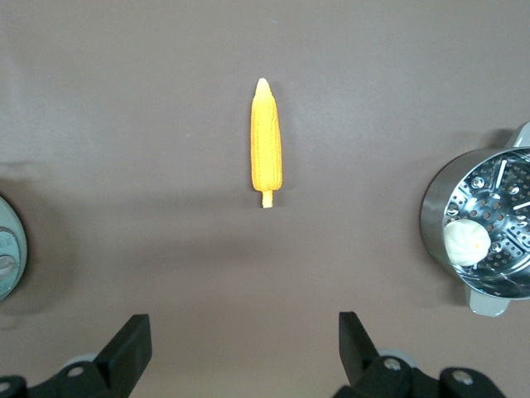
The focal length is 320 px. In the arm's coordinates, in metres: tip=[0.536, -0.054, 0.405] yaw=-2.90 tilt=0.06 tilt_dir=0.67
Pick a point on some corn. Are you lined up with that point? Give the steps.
Corn: pixel (266, 141)
Going straight down, the gripper lands at: (271, 203)
Error right in the image ≈ -0.006 m
Error up in the image ≈ 0.102 m
Image right, in the arm's axes = (cos(yaw), sin(yaw)) = (cos(-2.90), sin(-2.90)) = (-0.971, -0.239)
Image up, in the arm's axes = (-sin(yaw), cos(yaw)) = (0.239, -0.971)
Move = error right × image right + error up × image up = -0.006 × (-0.971, -0.239) + 0.102 × (0.239, -0.971) = (0.030, -0.098) m
New position = tip + move = (0.536, -0.054) + (0.030, -0.098) = (0.566, -0.152) m
Length of the move = √(0.030² + (-0.098)²) = 0.102 m
Lined up (within 0.02 m)? 0.102 ≥ 0.02, so no
